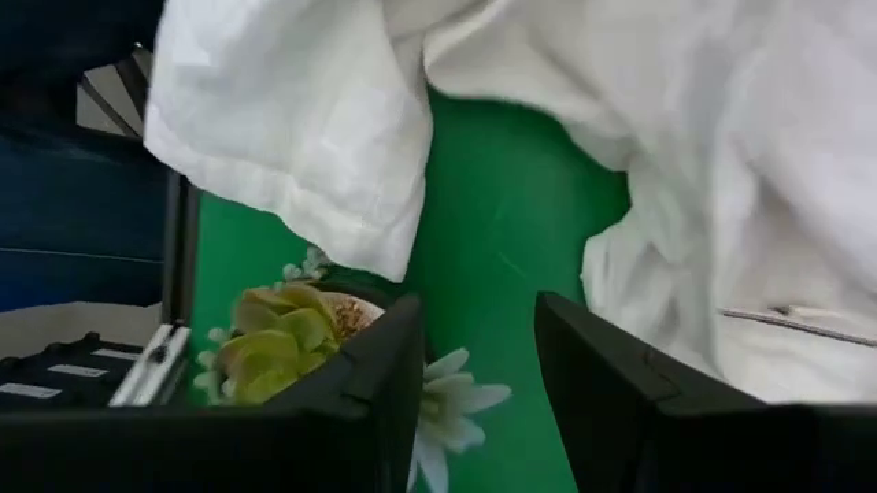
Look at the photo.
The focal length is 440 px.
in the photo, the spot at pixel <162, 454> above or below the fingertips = below
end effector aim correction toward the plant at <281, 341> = left by 7.3 cm, down by 4.1 cm
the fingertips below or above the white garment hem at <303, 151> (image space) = below
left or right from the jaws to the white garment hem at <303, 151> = left
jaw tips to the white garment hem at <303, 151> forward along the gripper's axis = 13.0 cm
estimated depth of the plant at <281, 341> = 17.6 cm
